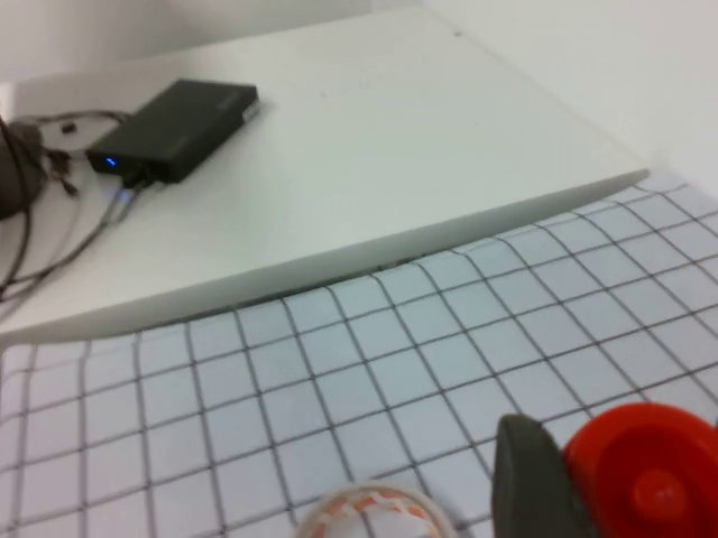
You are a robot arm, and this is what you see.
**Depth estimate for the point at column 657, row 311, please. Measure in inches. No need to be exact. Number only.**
20

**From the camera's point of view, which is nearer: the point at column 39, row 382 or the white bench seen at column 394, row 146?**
point at column 39, row 382

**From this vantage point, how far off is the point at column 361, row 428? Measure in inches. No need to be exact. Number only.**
18

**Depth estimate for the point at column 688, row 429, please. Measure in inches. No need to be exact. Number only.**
5

